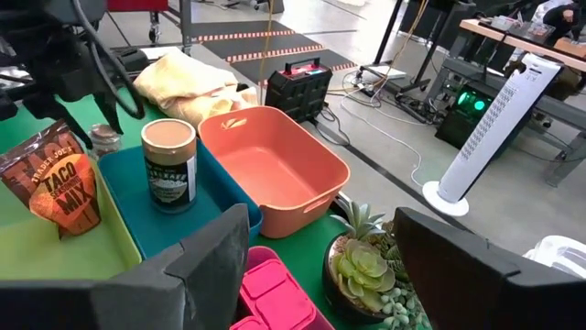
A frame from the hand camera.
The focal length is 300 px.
Which way, left or right, would the tan-lidded jar travel in the picture if someone kicked it straight at the taco mix packet @ column 59, row 187?
=> left
During a left-to-right gripper sweep in the camera's view, is the tan-lidded jar reached before or after the gripper's present spot?
=> before
